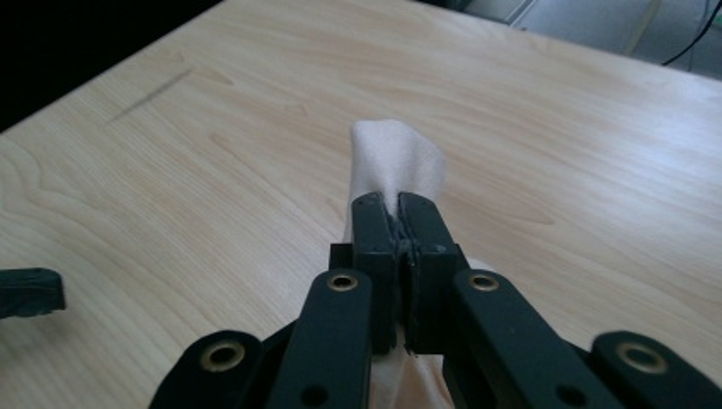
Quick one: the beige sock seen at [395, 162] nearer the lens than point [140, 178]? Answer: yes
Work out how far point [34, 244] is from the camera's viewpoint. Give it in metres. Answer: 0.240 metres
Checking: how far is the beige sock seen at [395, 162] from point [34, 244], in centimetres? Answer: 25.4 centimetres
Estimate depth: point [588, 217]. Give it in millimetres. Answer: 214 millimetres
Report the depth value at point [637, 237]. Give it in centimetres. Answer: 20.4 centimetres
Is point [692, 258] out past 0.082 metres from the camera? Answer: yes
